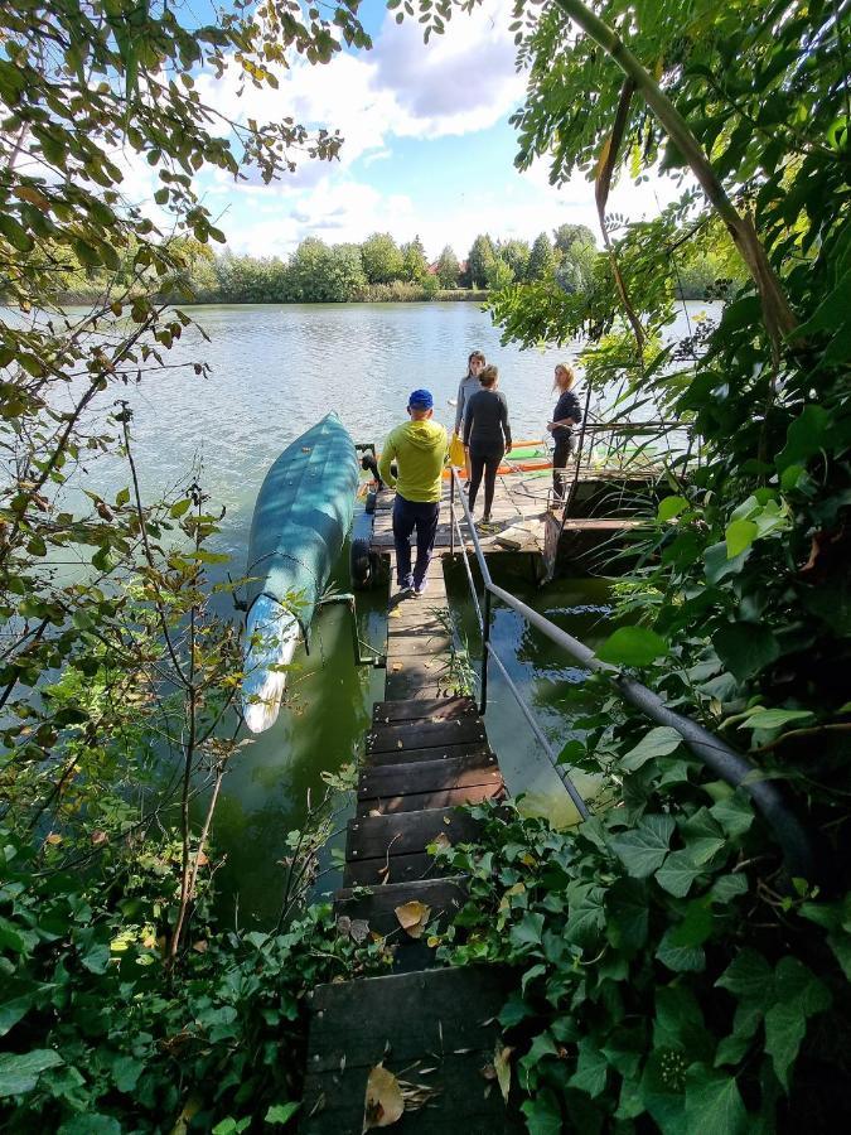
What distance separates the wooden plank located at (405, 1017) from the camera? Its depth is about 2.25 m.
What distance separates the spot at pixel (37, 522) from the camera? Its depth is about 2.44 m.
What distance separates the spot at pixel (385, 954) from the camera? Its depth is about 2.54 m.
What distance separates the spot at pixel (837, 426) from the camera? Its depth is about 1.64 m.
What distance separates the spot at pixel (816, 430) from the camera? Its depth is about 1.61 m.
What is the Euclidean distance between the wooden plank located at (405, 1017) and the spot at pixel (837, 426)? Just about 2.35 m.
Based on this photo, what's the distance between the spot at pixel (37, 522) and the spot at pixel (816, 430)? Looks like 2.63 m.
